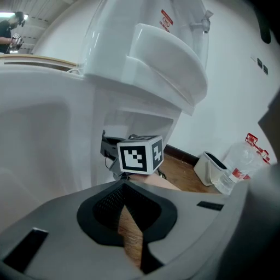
Prompt: How far back from the lens is the point at 82,144?
Response: 75 mm

Prompt: How far away from the viewer does the point at 108,148 sit?
Response: 183 mm

Prompt: What's the distance to the point at 97,130 from the camera position?
Response: 95 mm

Prompt: Order the point at 99,138 and the point at 150,146 by distance to the camera: which is closest?
Response: The point at 99,138

Prompt: For this image, determine the depth of the point at 124,115.
Response: 335 mm

Prompt: For this image, determine the depth of the point at 59,176.
Response: 62 mm

